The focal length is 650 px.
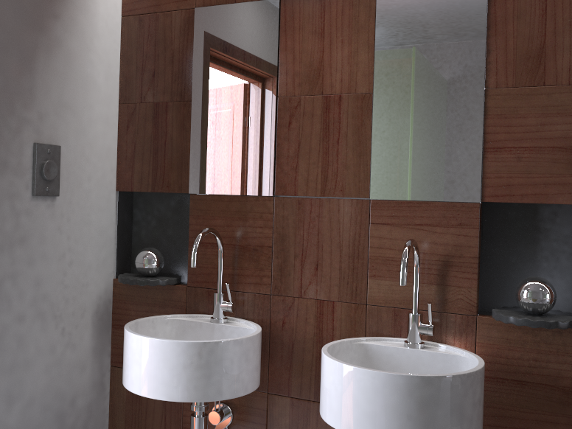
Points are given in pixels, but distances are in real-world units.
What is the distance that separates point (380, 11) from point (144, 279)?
1.15m

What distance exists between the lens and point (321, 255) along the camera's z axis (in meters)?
2.04

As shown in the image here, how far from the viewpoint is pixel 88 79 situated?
2.18 m

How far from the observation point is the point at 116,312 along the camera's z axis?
235cm

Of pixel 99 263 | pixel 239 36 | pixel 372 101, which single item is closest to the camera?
pixel 372 101

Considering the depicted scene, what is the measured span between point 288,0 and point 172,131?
1.94ft

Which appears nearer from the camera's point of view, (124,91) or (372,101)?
(372,101)

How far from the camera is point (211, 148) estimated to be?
2.19m

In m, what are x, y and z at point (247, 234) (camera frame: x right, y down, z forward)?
(-0.13, 0.07, 2.14)

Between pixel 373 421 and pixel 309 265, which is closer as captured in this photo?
pixel 373 421

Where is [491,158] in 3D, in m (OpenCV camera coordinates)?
(0.57, -0.16, 1.85)

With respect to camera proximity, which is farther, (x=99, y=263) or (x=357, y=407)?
(x=99, y=263)

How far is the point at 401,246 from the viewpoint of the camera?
195 cm

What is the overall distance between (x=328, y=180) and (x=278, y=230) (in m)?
0.23

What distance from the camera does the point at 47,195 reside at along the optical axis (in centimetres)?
201

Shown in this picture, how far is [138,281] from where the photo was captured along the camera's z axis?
2.19 m

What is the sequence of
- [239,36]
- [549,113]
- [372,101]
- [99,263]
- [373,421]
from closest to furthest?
[373,421], [549,113], [372,101], [239,36], [99,263]

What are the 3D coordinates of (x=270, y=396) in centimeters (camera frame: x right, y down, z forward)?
(-5, 58, 212)

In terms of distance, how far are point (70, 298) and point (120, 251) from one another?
0.30 metres

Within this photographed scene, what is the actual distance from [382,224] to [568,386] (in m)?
0.65

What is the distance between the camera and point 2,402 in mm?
1898

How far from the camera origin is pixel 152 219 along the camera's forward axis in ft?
7.95

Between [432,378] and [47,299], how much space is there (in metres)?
1.21
